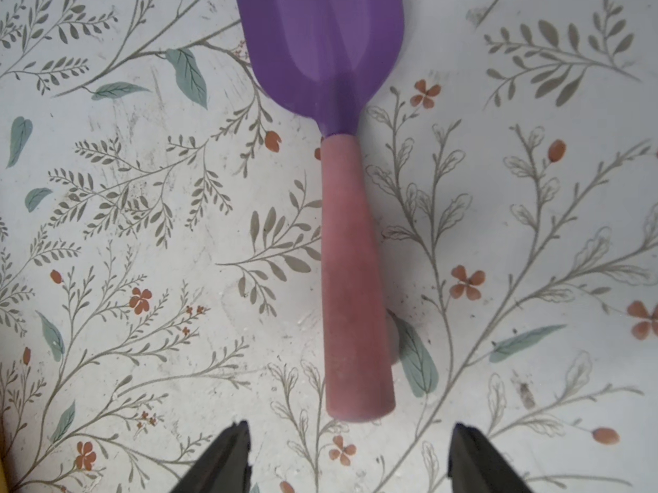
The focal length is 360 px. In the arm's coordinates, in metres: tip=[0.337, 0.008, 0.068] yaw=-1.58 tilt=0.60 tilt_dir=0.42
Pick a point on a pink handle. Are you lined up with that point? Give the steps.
Pink handle: pixel (357, 352)
Where the gripper would land, going straight down: (379, 407)
Error right in the image ≈ -0.007 m
Error up in the image ≈ 0.017 m
Image right, in the arm's axes = (cos(yaw), sin(yaw)) = (cos(-1.58), sin(-1.58)) = (-0.009, -1.000)
Image up, in the arm's axes = (-sin(yaw), cos(yaw)) = (1.000, -0.009)
Move = error right × image right + error up × image up = -0.007 × (-0.009, -1.000) + 0.017 × (1.000, -0.009) = (0.017, 0.007) m
Target = tip + move = (0.337, 0.008) + (0.017, 0.007) = (0.354, 0.015) m
Distance to move = √(0.017² + 0.007²) = 0.018 m
Lined up (within 0.02 m)? 0.018 < 0.02, so yes
